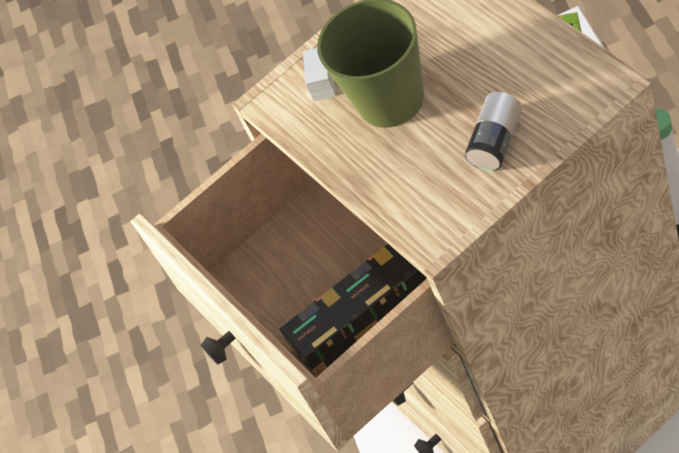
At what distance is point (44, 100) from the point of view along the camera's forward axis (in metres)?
3.62

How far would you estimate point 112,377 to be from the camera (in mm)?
3153

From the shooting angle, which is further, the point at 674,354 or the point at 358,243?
the point at 674,354

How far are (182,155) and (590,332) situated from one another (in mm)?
1962

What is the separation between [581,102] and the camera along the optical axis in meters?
1.38

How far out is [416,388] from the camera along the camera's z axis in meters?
1.70

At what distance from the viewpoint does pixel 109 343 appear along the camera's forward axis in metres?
3.20

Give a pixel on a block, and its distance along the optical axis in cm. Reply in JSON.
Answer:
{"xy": [317, 76], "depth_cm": 143.8}

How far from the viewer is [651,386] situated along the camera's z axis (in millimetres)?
1734

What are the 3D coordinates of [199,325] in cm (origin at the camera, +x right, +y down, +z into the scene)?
(-28.1, 19.8, 316.5)

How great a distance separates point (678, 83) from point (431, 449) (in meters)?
1.59

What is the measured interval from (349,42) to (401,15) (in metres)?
0.06

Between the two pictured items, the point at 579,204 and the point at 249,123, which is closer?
the point at 579,204

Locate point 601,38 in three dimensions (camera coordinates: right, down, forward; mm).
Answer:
(544, -390, 3282)

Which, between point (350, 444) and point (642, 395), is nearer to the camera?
point (642, 395)

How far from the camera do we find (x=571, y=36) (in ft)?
4.65

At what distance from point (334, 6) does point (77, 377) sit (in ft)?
3.33

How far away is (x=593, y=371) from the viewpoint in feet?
5.32
